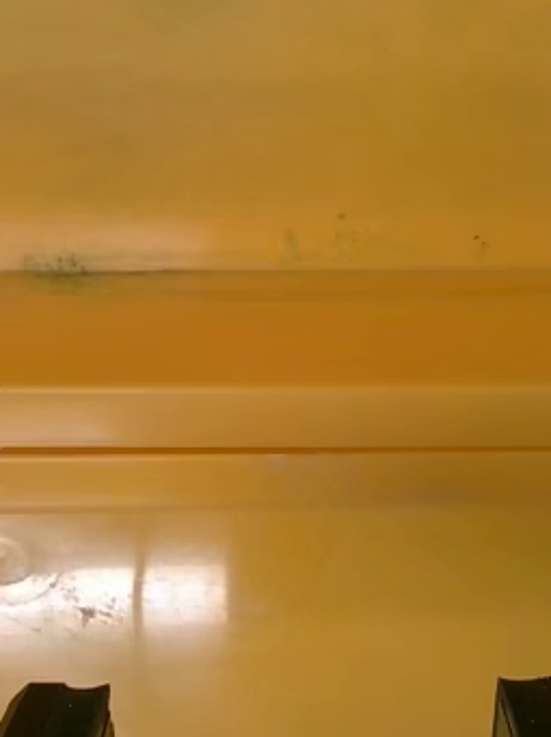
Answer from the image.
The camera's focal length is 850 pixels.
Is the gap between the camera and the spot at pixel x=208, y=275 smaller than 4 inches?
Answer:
No.
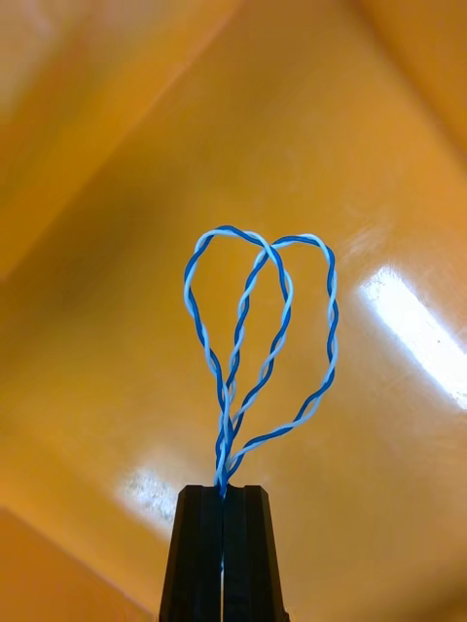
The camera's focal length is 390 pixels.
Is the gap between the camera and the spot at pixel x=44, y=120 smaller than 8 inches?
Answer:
Yes.
